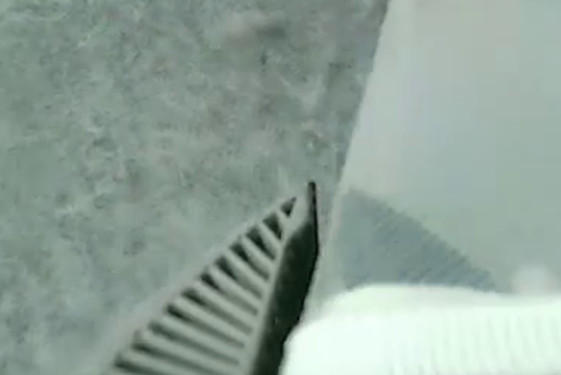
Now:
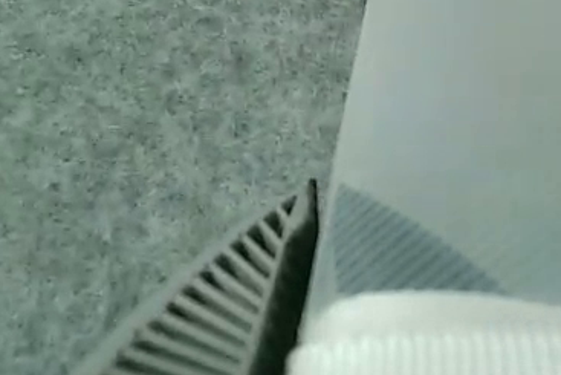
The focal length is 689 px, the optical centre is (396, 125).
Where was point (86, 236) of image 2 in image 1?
out of view
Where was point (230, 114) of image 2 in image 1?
[120, 226]
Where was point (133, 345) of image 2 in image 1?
on the gripper
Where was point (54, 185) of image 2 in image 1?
out of view
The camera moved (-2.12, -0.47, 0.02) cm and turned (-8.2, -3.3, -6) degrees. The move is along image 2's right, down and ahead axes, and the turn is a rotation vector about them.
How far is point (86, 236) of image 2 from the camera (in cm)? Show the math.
Match in image 1: out of view, so can't triangulate
Estimated depth ≈ 20.8 cm
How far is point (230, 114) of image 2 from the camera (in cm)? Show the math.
Match in image 1: (120, 226)
Lens distortion: small
Without the rotation = (120, 226) rotated by (8.2, 3.3, 6) degrees = (163, 99)
Disparity in x = 163 - 230 = -67 px
Pixels from centre = 163 - 396 = -233 px
Depth = (focal length * move right - pixels from centre * move ahead) / disparity = (689 * (-2.12) - (-233) * 0.02) / (-67) = (-1460.68 - (-4.66)) / (-67) = -1456.02 / (-67) = 21.7 cm
